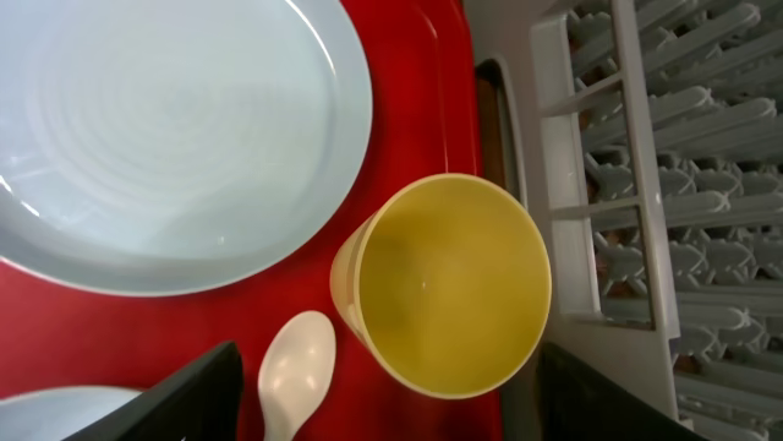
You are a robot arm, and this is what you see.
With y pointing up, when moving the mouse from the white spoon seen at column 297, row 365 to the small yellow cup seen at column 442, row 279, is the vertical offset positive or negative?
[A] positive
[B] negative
[A]
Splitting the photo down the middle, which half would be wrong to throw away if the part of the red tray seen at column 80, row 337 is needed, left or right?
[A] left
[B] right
[A]
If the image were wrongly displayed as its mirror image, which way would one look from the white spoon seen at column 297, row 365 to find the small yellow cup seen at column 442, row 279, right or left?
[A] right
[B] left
[B]
